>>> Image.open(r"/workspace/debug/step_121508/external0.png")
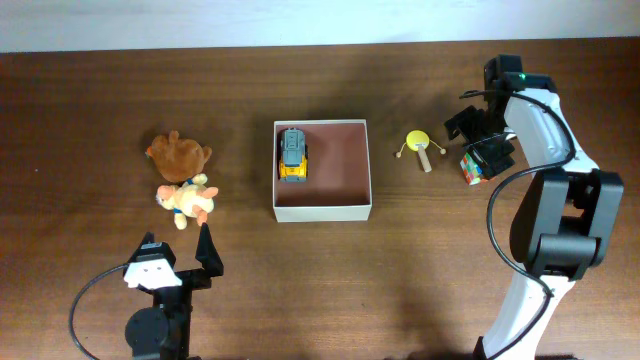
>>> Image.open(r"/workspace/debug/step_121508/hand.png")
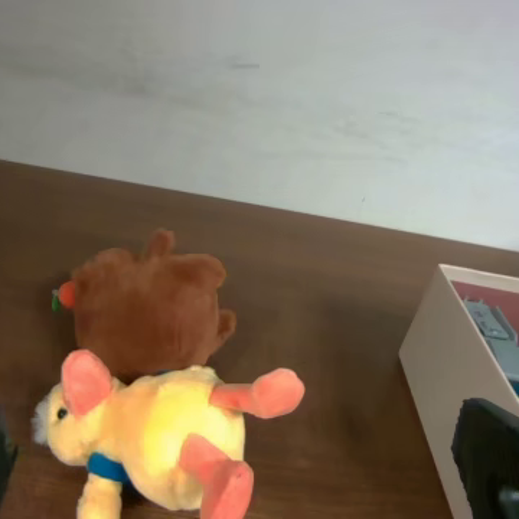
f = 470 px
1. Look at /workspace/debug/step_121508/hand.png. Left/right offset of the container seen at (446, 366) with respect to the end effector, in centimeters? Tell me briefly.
Should be 14.6 centimetres right.
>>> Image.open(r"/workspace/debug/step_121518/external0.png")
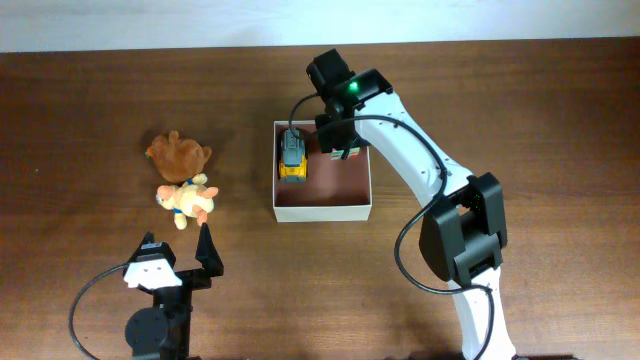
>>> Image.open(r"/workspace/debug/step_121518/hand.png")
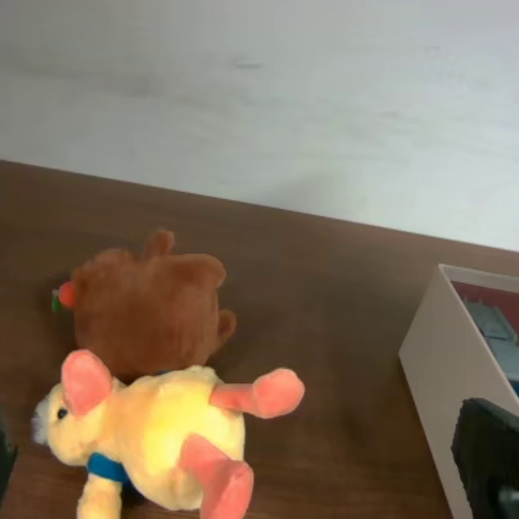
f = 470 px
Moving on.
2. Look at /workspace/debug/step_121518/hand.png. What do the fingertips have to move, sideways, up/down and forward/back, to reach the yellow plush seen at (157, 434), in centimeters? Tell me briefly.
Move 3.7 centimetres left, 9.7 centimetres down and 8.9 centimetres forward.
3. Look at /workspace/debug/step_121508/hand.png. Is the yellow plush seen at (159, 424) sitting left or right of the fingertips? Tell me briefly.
Going by the photo, left.
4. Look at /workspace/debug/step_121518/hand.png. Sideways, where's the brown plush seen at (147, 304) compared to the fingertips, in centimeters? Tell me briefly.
5.5 centimetres left, roughly.
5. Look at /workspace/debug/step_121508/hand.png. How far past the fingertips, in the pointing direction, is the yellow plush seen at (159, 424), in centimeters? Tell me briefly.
Roughly 9.3 centimetres ahead of the tips.
